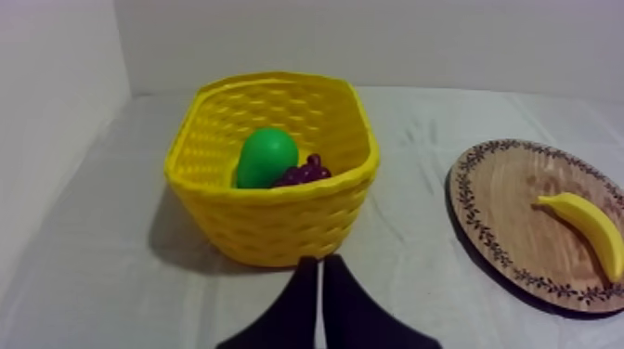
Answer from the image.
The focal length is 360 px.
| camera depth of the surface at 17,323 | 11 in |
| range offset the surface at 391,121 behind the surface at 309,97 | 5 in |
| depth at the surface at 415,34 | 24 in |
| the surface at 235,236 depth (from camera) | 12 in |
